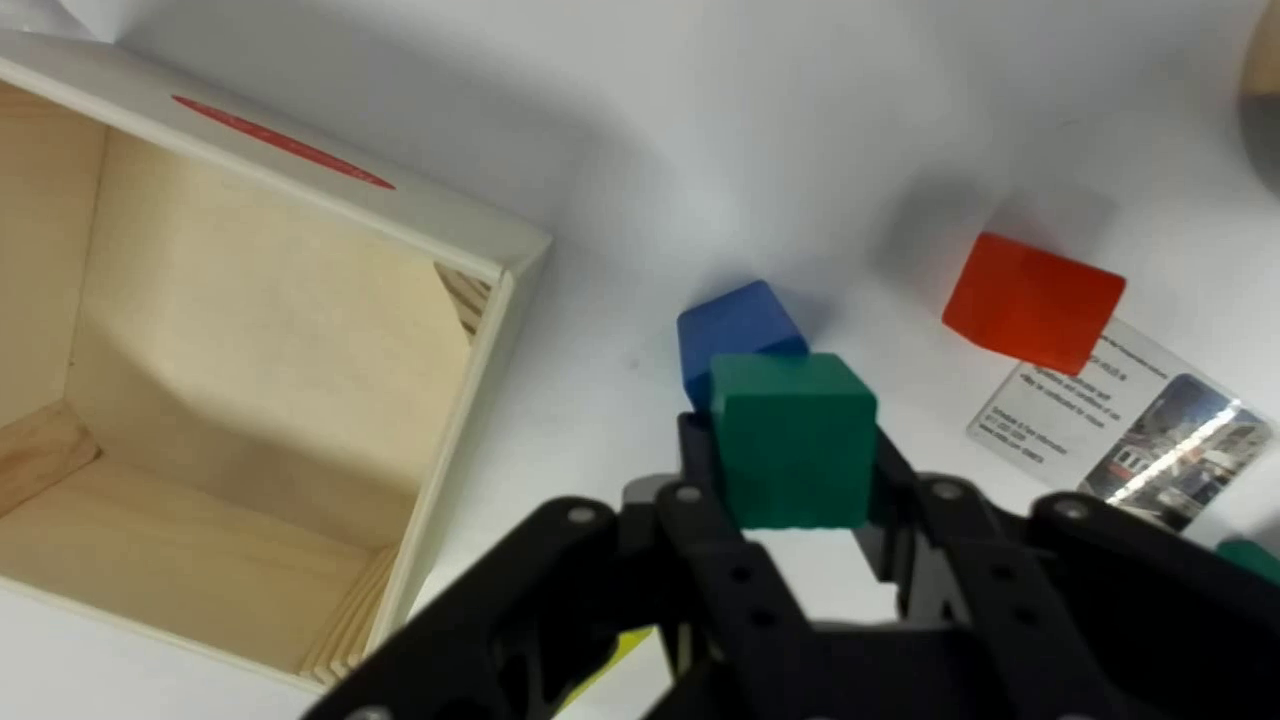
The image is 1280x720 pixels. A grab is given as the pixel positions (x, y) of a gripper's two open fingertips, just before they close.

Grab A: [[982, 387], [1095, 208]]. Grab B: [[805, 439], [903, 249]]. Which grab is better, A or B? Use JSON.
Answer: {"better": "A", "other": "misses"}

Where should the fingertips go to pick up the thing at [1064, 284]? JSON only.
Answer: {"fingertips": [[977, 405], [1101, 185]]}

